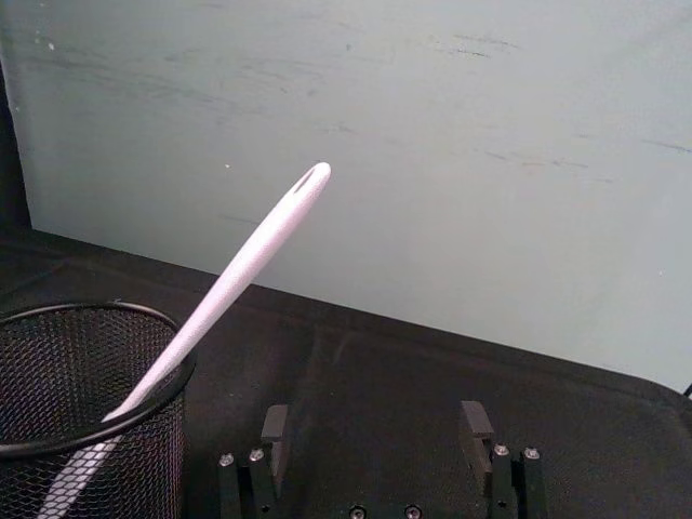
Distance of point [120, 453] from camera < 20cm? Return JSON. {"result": true}
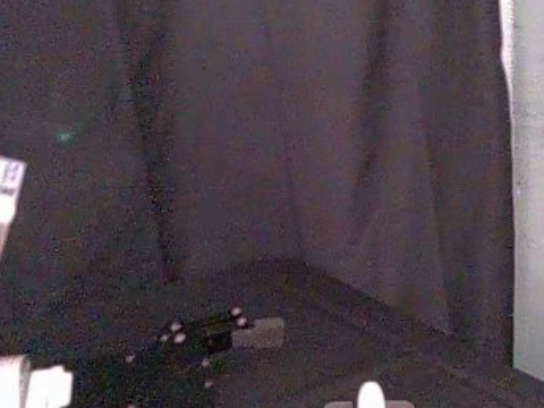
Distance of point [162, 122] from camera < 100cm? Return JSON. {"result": true}
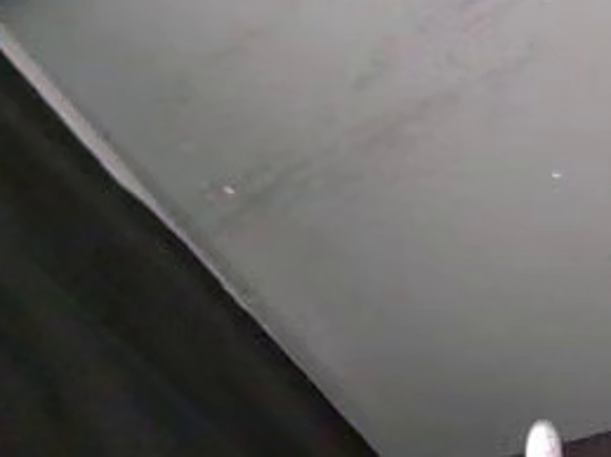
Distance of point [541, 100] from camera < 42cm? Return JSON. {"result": false}
